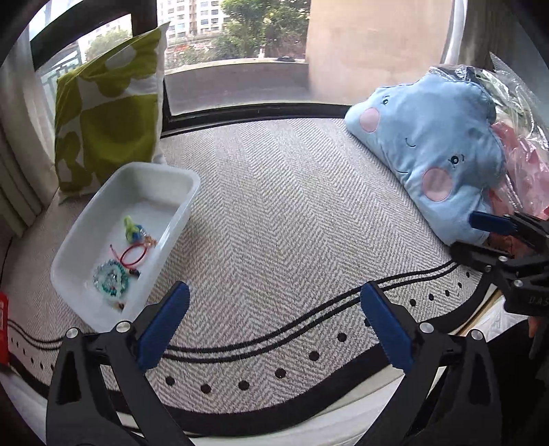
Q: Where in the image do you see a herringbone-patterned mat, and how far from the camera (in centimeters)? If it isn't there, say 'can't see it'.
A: (x=275, y=213), 37.1 centimetres
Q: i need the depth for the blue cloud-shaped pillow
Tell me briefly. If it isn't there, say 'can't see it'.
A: Roughly 32.3 centimetres from the viewpoint.
